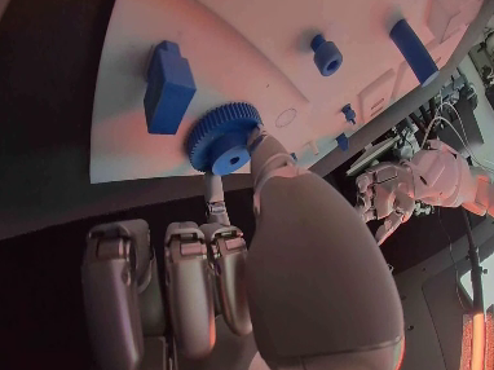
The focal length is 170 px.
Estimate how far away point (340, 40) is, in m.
0.078
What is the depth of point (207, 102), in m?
0.095
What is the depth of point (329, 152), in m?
0.363
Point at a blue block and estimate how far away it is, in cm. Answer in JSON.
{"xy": [168, 86], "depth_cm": 4.7}
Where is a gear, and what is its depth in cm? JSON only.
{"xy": [224, 136], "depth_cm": 11.3}
